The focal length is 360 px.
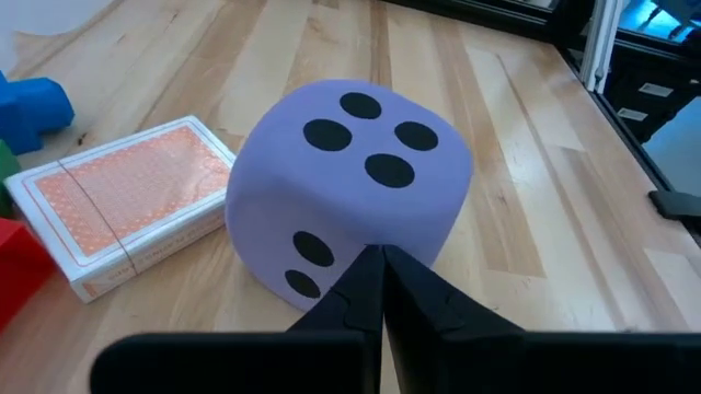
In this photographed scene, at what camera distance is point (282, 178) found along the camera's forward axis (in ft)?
0.373

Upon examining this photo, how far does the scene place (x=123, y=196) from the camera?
0.163m

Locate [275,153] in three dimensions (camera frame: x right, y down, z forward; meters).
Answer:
(-0.025, -0.015, 0.117)

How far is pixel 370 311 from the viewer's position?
6.5 centimetres

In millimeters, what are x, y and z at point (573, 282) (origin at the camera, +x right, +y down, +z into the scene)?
(133, 50, 212)

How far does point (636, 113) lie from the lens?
52.6 cm

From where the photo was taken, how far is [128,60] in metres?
0.257

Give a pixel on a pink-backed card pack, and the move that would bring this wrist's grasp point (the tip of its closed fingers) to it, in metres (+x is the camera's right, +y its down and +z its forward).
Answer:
(126, 213), offset (-0.111, -0.013, 0.047)

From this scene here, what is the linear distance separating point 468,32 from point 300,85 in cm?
26.6

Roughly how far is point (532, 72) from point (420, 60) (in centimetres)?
14.3

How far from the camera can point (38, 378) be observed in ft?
0.422

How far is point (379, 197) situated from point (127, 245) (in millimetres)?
111

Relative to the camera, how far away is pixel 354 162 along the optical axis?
0.120 metres

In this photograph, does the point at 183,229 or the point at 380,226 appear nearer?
the point at 380,226

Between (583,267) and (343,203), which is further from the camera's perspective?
(583,267)

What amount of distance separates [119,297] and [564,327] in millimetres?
221

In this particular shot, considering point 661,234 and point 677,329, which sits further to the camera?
point 661,234

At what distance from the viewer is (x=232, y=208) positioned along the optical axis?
5.27 inches
